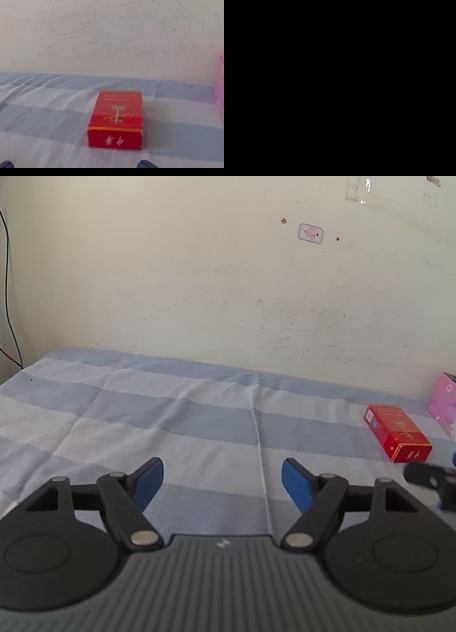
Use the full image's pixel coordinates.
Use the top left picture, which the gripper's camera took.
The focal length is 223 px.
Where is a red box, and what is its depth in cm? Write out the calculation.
Pixel: (115, 119)
Opposite edges: (90, 120), (143, 120)
Span in pixels = 143 - 90 = 53 px
Physical span ≈ 5.3 cm
Depth = focal length · physical span / span in pixels = 223 · 5.3 / 53 = 22.3 cm
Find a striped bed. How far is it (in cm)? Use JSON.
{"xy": [13, 122], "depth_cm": 27.5}
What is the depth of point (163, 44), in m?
0.318
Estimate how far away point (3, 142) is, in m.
0.243
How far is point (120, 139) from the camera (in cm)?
21.1
